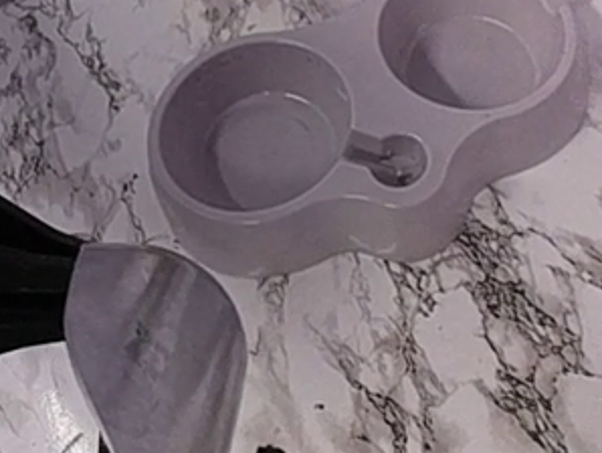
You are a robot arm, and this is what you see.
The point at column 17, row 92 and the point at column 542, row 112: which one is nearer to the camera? the point at column 542, row 112
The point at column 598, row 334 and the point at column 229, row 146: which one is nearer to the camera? the point at column 598, row 334
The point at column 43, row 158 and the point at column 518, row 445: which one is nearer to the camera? the point at column 518, row 445
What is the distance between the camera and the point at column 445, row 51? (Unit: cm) 47.3 cm
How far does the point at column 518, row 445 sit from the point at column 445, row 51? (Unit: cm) 26.5 cm
